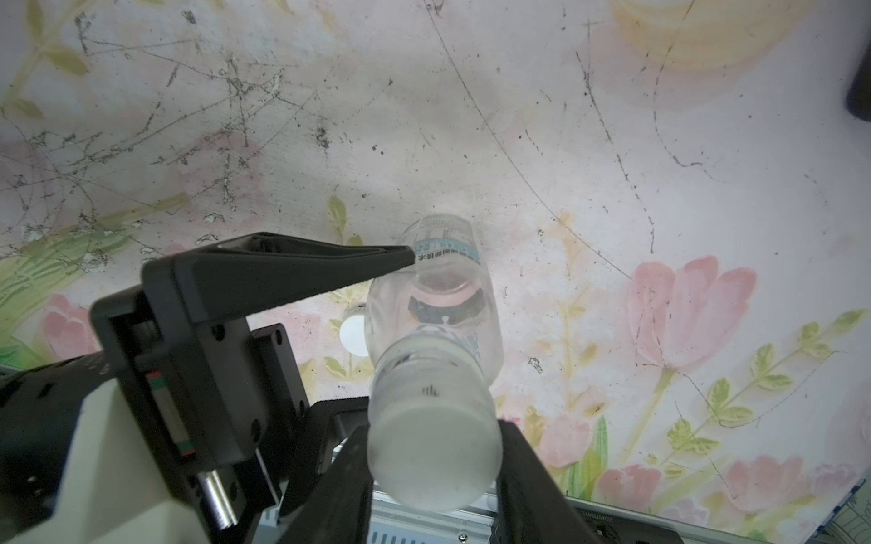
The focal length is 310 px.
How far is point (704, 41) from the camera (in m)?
0.204
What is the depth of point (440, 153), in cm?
22.9
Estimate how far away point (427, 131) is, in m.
0.225
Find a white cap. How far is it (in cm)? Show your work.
Pixel: (352, 333)
Opposite edges: (351, 306), (354, 355)
Apparent span = sqrt((354 - 351)^2 + (355 - 306)^2) = 49 px
Real span: about 4.0 cm
Distance = focal length * real span / apparent span = 310 * 4.0 / 49 = 25.3 cm
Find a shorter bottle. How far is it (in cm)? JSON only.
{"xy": [424, 395], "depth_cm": 8.2}
